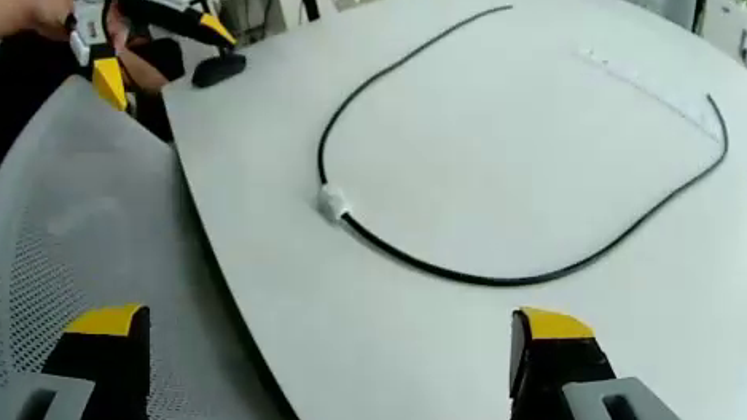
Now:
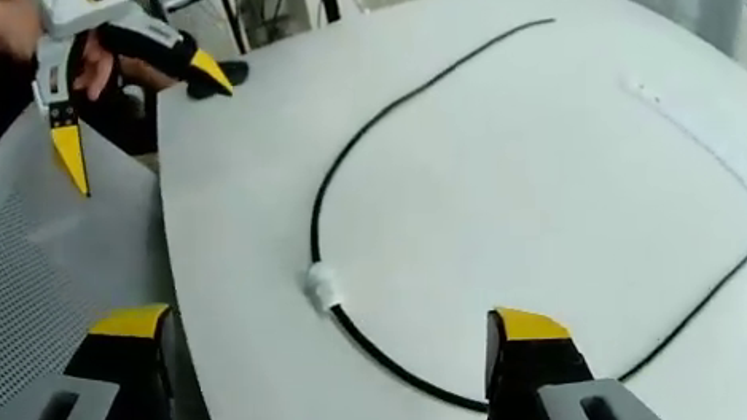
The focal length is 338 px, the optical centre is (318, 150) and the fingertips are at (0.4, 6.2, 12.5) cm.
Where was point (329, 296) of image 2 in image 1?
[340, 206]
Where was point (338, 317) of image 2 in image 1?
[349, 223]
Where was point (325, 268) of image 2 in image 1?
[334, 187]
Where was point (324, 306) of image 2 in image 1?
[335, 215]
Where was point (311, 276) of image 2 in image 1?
[322, 194]
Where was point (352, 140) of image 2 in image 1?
[343, 103]
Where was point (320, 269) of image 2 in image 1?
[330, 188]
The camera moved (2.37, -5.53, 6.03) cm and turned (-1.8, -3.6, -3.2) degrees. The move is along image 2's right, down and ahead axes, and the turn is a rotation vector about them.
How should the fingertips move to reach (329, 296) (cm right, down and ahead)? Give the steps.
Same point in image 1: (340, 206)
Lens distortion: too large to triangulate
Depth ≈ 20.0 cm
Right of the camera ≈ 0.7 cm
Down from the camera ≈ 9.3 cm
From the fingertips = (right, down, depth) − fingertips = (0.7, 9.3, 20.0) − (0.4, 6.2, 12.5) = (0.3, 3.1, 7.5) cm
Would the fingertips close on that exact spot? no
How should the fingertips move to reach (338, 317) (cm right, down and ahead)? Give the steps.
Same point in image 1: (349, 223)
Lens distortion: too large to triangulate
Depth ≈ 19.8 cm
Right of the camera ≈ 1.3 cm
Down from the camera ≈ 10.7 cm
From the fingertips = (right, down, depth) − fingertips = (1.3, 10.7, 19.8) − (0.4, 6.2, 12.5) = (0.9, 4.5, 7.3) cm
Would the fingertips close on that exact spot? no
